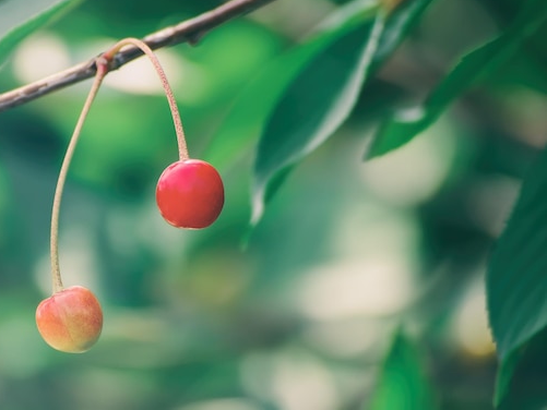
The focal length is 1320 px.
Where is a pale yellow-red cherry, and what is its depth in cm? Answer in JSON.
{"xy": [70, 320], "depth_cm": 27.7}
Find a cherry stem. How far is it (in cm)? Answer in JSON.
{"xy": [66, 168], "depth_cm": 28.2}
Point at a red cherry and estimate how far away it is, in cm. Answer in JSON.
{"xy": [190, 194], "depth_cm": 27.2}
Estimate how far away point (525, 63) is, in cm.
44.5
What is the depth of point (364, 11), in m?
0.356
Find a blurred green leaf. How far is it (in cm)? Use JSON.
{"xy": [321, 97], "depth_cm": 34.3}
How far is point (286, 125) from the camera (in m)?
0.341
